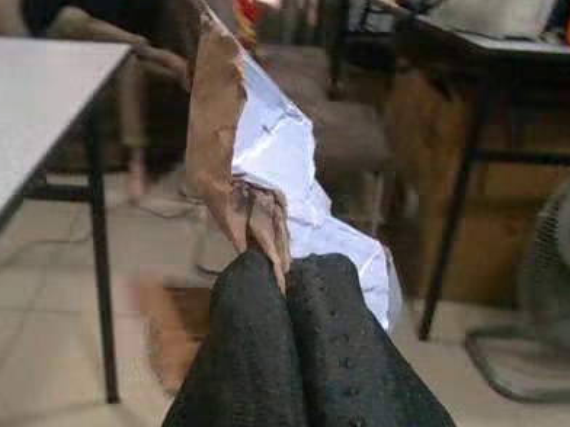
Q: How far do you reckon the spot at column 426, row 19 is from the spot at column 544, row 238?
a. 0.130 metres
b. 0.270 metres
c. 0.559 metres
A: c.
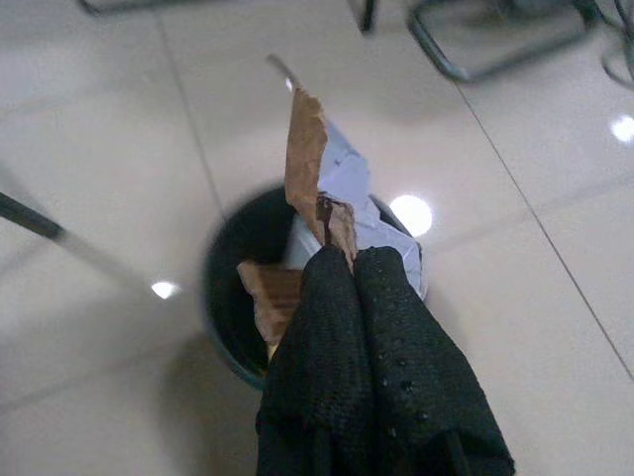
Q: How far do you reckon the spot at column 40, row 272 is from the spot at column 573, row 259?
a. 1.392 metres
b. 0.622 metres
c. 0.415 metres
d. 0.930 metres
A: d.
